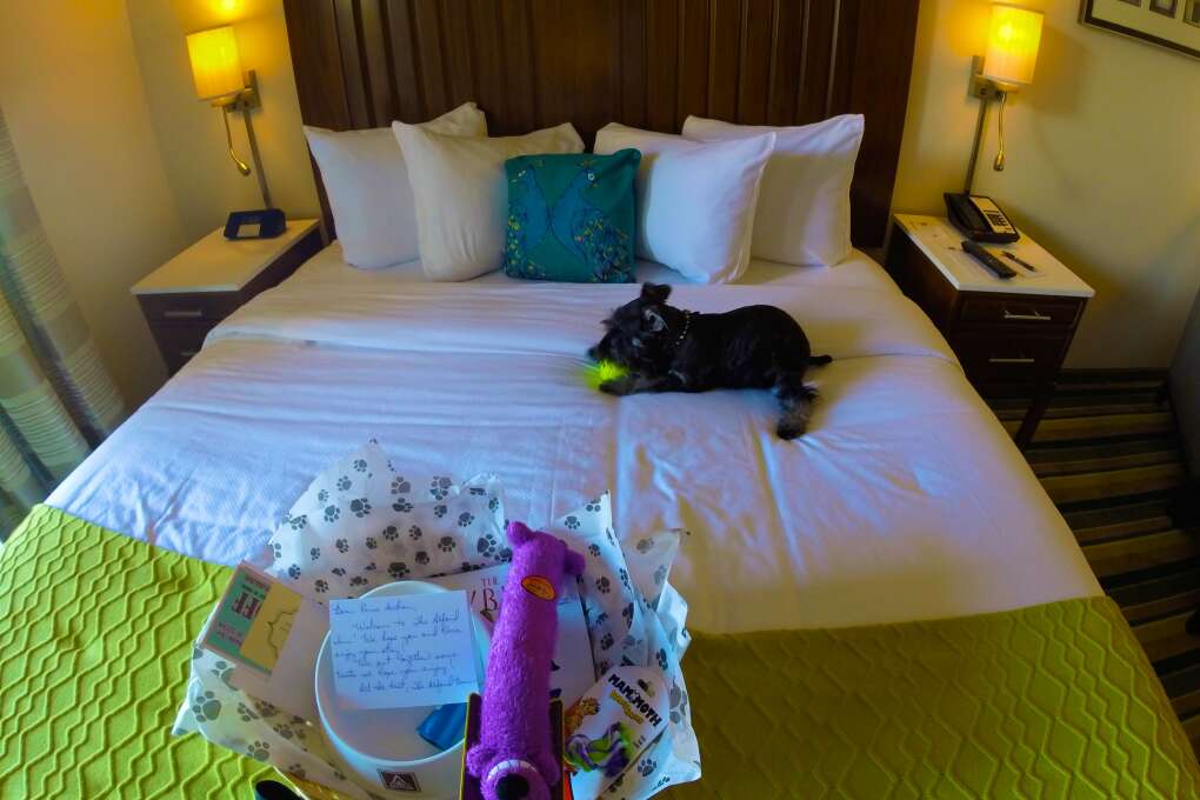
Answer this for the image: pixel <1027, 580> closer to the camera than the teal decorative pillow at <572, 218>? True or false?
true
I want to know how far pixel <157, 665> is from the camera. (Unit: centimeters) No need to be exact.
155 cm
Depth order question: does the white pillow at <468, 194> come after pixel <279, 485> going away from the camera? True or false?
true
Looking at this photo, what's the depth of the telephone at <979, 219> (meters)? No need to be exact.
2.81 m
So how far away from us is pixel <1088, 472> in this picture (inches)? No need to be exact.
114 in
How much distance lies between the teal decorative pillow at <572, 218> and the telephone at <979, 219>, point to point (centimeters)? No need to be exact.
131 cm
